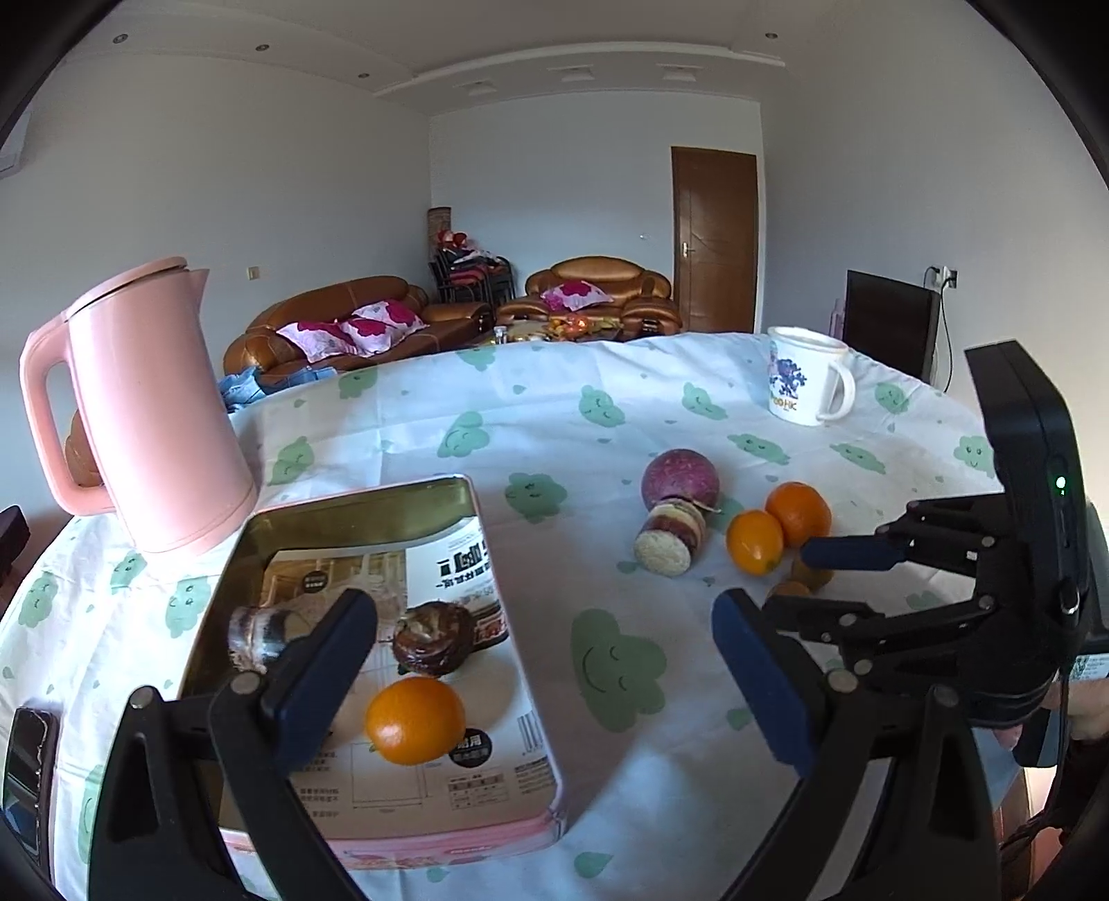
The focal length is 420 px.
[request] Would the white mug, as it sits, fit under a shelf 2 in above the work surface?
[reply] No
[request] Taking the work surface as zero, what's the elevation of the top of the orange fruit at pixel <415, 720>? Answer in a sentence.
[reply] Measured up from the work surface, the highest point of the orange fruit at pixel <415, 720> is at 1.6 in.
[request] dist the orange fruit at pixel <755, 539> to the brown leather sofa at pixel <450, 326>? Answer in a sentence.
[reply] The 3D distance between the orange fruit at pixel <755, 539> and the brown leather sofa at pixel <450, 326> comes to 126.4 in.
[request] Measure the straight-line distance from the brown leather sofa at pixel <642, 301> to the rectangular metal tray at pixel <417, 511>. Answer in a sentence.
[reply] The brown leather sofa at pixel <642, 301> and the rectangular metal tray at pixel <417, 511> are 139.2 in apart.
